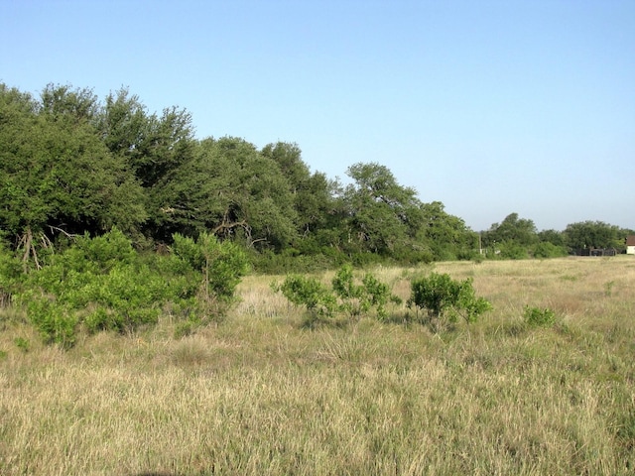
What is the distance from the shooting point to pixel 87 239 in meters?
11.3

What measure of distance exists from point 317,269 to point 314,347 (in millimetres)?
24185

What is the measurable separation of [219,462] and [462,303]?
6412 millimetres

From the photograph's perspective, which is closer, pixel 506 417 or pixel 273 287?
pixel 506 417

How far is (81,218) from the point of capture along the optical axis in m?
20.1

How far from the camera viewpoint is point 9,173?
16781mm

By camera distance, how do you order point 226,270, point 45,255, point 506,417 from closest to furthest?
point 506,417 → point 226,270 → point 45,255

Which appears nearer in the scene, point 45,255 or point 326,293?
point 326,293

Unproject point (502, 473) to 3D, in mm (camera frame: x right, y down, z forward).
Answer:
(1306, 1663, 3533)

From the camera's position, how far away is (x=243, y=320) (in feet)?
34.6

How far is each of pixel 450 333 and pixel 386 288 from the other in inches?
61.7

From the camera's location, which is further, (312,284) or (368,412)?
(312,284)

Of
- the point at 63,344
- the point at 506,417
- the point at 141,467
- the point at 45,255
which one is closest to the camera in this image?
the point at 141,467

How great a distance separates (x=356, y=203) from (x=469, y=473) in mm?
39700

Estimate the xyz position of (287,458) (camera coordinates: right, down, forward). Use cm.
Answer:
(-23, 167, 380)

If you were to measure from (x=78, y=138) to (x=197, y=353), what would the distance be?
49.1 ft

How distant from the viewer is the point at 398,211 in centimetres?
4403

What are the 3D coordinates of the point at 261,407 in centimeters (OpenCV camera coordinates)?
(-56, 169, 499)

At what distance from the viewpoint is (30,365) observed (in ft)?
22.6

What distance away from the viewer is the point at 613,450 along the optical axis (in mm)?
4051

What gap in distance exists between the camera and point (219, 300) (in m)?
10.2

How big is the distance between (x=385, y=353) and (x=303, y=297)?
316cm

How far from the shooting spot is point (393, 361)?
6941mm
